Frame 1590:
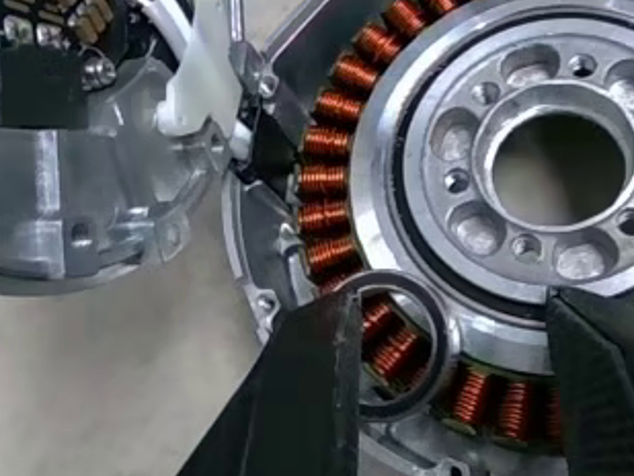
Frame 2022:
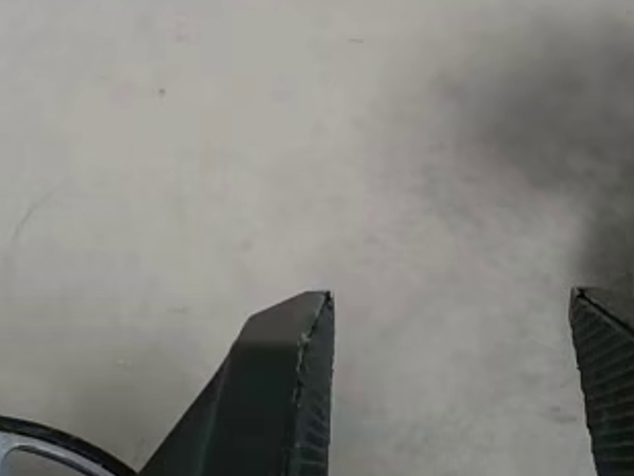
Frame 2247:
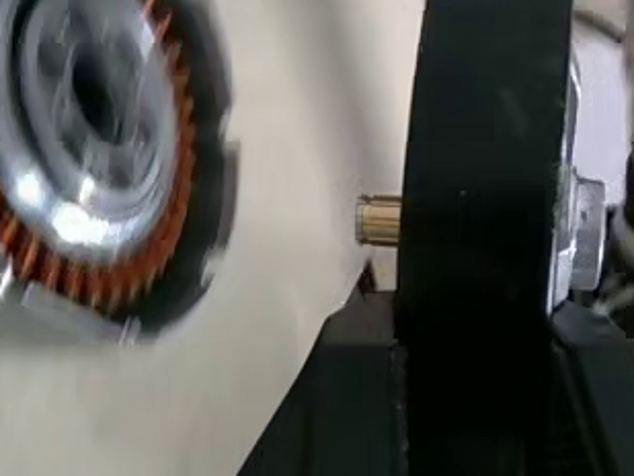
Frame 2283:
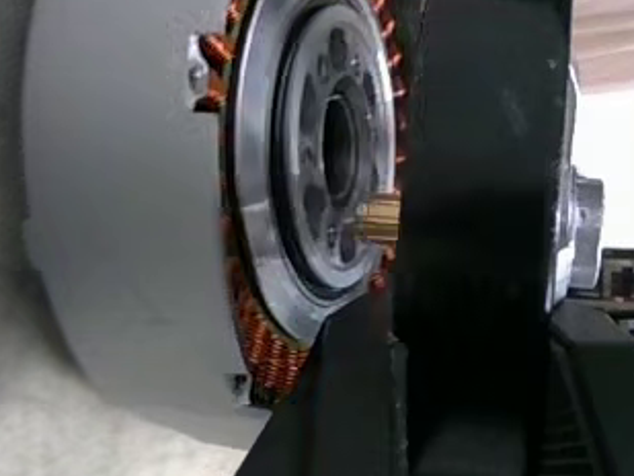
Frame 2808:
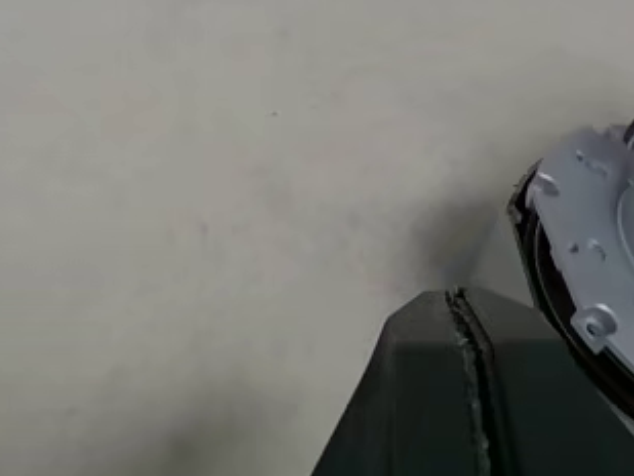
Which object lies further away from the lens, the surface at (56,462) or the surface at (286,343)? The surface at (286,343)
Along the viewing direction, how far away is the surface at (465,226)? 8.5 inches
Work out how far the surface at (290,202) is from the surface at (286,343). 1.7 inches
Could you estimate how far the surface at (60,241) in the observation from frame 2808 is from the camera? 6.9 inches
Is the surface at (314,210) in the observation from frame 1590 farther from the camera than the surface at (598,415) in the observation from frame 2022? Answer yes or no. Yes
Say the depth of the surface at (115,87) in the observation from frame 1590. 3.9 inches
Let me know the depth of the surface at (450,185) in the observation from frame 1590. 4.7 inches
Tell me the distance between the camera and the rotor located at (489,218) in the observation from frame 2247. 3.1 inches
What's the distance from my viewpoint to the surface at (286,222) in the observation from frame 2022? 7.3 inches
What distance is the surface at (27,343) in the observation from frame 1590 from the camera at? 6.1 inches
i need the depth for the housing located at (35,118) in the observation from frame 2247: 5.4 inches
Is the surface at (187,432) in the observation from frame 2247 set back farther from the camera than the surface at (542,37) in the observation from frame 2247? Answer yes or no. Yes
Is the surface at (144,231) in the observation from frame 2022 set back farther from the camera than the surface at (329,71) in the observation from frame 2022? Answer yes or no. No
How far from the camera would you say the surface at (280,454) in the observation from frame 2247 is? 2.7 inches
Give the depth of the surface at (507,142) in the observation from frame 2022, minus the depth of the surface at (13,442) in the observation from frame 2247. 2.0 inches
